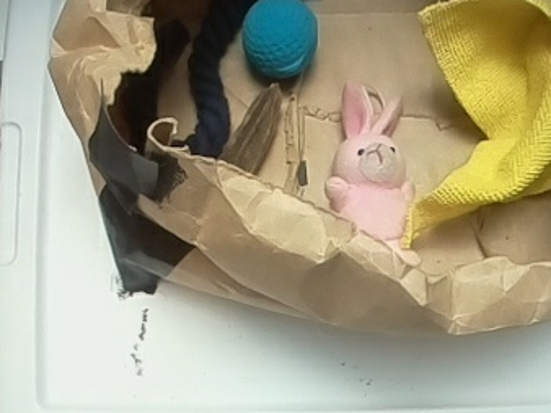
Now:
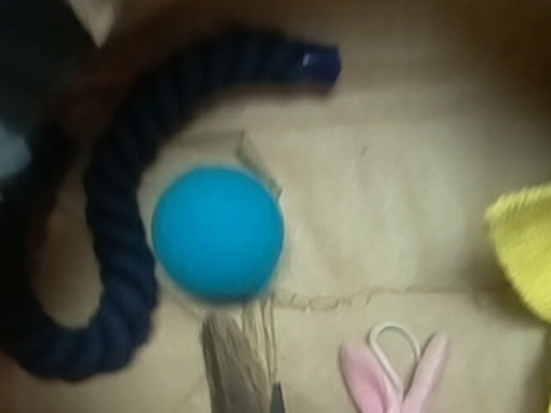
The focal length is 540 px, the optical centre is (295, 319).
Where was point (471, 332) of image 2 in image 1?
[434, 141]
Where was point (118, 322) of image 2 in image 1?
[210, 112]
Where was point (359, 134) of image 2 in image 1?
[366, 18]
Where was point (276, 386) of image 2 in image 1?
[303, 163]
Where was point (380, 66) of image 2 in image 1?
out of view
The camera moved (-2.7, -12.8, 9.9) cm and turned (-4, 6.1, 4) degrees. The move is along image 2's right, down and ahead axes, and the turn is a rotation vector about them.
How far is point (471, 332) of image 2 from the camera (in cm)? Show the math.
In image 1: (434, 141)
Lens distortion: small
With the camera's turn undone = (434, 141) rotated by (4, -6.1, -4) degrees = (363, 95)
Disparity in y = 95 - 332 = -237 px
Pixels from centre = 95 - 319 = -224 px
Depth = (focal length * move down - pixels from centre * move ahead) / disparity = (540 * (-12.8) - (-224) * 9.9) / (-237) = (-6912 - (-2217.6)) / (-237) = -4694.4 / (-237) = 19.8 cm
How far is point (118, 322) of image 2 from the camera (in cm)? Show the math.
In image 1: (210, 112)
Lens distortion: small
With the camera's turn undone = (210, 112) rotated by (4, -6.1, -4) degrees = (130, 71)
Disparity in y = 71 - 322 = -251 px
Pixels from centre = 71 - 319 = -248 px
Depth = (focal length * move down - pixels from centre * move ahead) / disparity = (540 * (-12.8) - (-248) * 9.9) / (-251) = (-6912 - (-2455.2)) / (-251) = -4456.8 / (-251) = 17.8 cm
